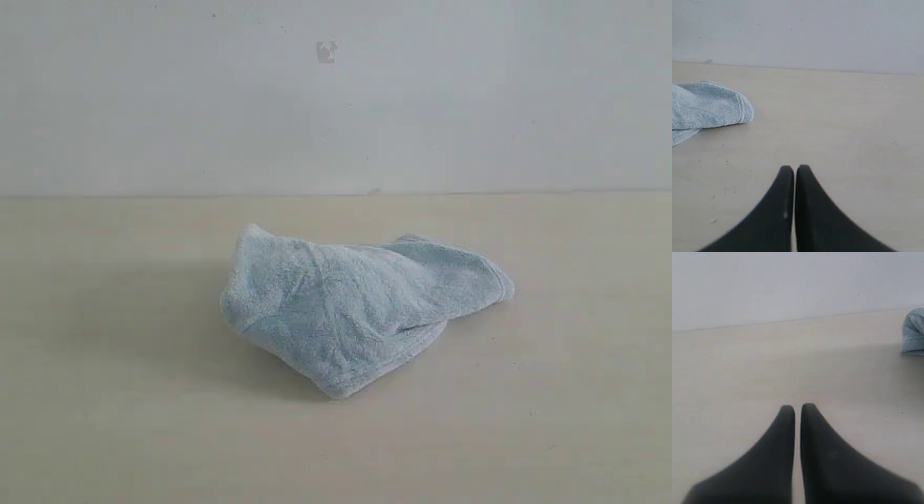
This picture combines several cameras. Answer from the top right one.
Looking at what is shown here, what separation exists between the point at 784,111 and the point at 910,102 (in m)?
0.246

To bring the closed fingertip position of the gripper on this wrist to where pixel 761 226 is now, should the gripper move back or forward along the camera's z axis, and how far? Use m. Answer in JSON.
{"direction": "back", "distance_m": 0.049}

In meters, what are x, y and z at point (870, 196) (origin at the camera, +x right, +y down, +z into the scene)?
(0.085, 0.083, 0.312)

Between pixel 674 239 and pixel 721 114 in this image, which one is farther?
pixel 721 114

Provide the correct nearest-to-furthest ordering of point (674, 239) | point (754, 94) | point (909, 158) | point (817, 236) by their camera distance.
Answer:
point (817, 236) → point (674, 239) → point (909, 158) → point (754, 94)

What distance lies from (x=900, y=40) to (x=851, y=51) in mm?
109

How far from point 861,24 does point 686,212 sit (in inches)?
19.18

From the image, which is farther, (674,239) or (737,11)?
(737,11)

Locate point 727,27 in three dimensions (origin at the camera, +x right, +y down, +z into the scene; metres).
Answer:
(-0.158, -0.221, 0.572)

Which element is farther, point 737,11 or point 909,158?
point 737,11

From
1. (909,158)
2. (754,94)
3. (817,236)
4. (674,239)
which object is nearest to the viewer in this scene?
(817,236)

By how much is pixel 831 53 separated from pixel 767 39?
152 mm

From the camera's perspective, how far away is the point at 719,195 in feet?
0.995

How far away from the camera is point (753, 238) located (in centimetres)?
6.6

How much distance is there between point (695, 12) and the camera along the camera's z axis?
0.555m

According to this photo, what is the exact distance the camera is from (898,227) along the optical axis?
280 millimetres

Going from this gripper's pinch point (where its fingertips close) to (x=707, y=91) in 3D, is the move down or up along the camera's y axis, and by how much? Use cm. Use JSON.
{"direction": "up", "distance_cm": 8.5}

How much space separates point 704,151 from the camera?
0.363 m

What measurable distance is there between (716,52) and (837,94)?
0.306 metres

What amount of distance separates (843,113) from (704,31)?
1.208 feet

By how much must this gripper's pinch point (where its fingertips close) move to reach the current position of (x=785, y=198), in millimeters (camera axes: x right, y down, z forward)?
(-4, -2, -33)

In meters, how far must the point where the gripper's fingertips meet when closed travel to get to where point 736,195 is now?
0.204

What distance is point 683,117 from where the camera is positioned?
39.4 cm

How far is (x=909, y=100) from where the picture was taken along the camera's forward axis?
51.0cm

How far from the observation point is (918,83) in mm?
580

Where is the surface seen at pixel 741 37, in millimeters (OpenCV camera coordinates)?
(-129, -203, 585)

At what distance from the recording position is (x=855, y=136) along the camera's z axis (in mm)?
416
